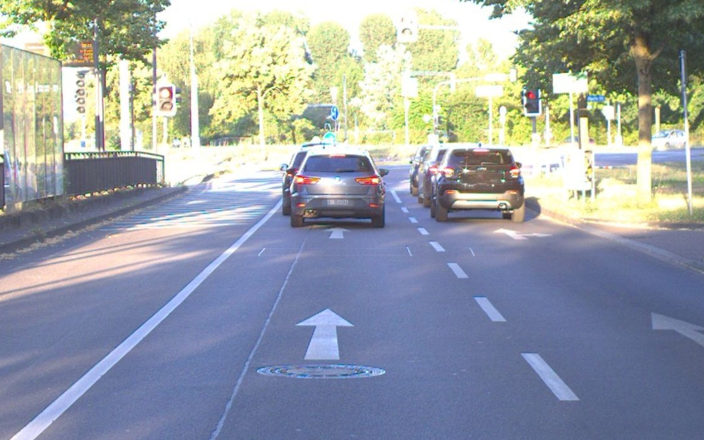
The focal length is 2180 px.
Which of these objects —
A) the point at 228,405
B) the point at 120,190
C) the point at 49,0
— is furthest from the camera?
the point at 120,190

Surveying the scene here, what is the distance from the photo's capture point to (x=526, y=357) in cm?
1601

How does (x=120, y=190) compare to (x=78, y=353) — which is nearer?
(x=78, y=353)

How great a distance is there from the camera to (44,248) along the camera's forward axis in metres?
31.0

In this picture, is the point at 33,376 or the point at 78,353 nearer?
the point at 33,376

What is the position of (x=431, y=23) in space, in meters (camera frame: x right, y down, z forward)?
(2.58, -6.33, 70.45)

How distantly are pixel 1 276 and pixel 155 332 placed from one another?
25.3ft

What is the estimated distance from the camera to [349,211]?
39116mm

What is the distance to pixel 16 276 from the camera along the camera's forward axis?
25055mm

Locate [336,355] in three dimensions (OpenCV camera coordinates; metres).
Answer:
(-0.12, 0.98, 15.94)

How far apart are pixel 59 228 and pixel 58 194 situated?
464cm

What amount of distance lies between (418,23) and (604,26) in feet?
90.4

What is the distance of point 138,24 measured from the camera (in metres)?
51.0

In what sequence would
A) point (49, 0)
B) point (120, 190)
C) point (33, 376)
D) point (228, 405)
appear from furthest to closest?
point (120, 190) > point (49, 0) > point (33, 376) > point (228, 405)

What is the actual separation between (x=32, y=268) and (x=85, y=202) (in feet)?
48.4

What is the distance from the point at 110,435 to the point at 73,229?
23976 millimetres

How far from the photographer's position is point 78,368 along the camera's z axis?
14.9 metres

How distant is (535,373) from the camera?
48.6ft

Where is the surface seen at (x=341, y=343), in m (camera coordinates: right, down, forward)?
(-0.08, 0.95, 16.85)

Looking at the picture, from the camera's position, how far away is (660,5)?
40.7 m

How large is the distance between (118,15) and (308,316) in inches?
989

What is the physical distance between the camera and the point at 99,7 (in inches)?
1990
